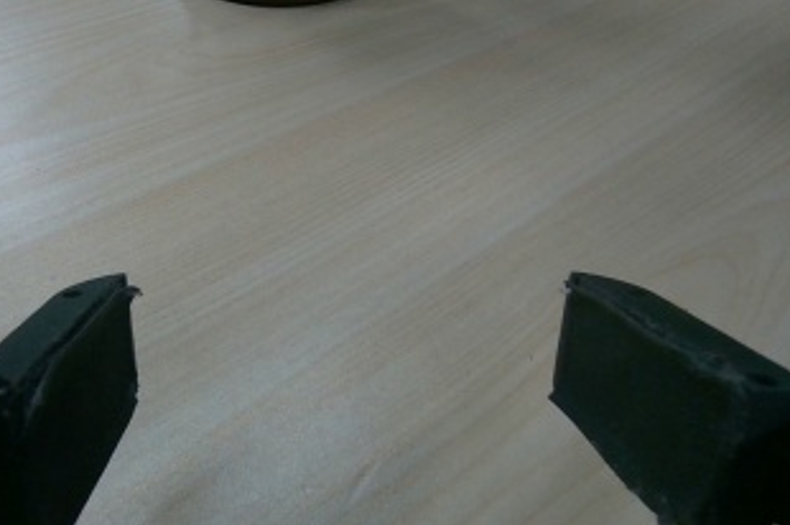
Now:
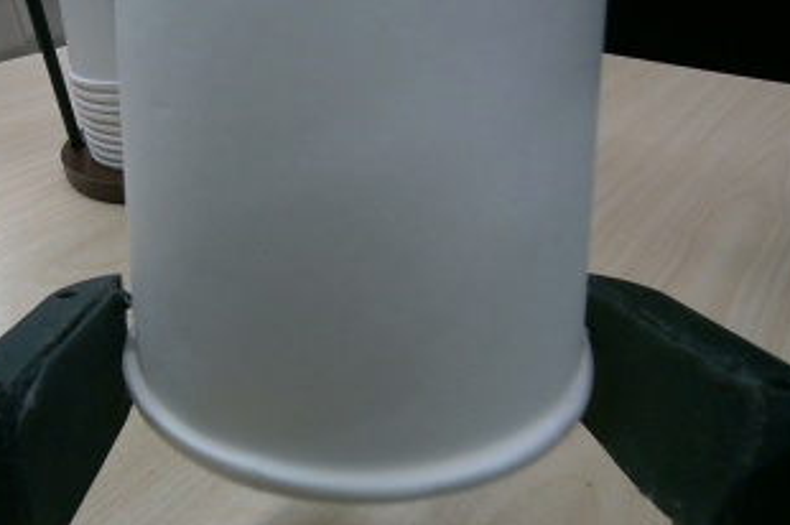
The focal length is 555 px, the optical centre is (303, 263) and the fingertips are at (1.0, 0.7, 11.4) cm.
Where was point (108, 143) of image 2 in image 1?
out of view
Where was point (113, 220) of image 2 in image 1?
[220, 19]
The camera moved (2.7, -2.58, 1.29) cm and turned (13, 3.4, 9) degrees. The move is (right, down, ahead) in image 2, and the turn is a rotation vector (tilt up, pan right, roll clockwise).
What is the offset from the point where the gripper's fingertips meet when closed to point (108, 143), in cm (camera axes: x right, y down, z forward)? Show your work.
Match in image 1: out of view, so can't triangulate
Estimated depth ≈ 27.0 cm
Right of the camera = (x − centre x) × depth / focal length = (108 − 303) × 27.0 / 555 = -9.5 cm
Down from the camera = (y − centre y) × depth / focal length = (143 − 263) × 27.0 / 555 = -5.8 cm
Offset = (right, down, depth) − fingertips = (-9.5, -5.8, 27.0) − (1.0, 0.7, 11.4) = (-10.5, -6.5, 15.6) cm
Is that point where the fingertips would close? no
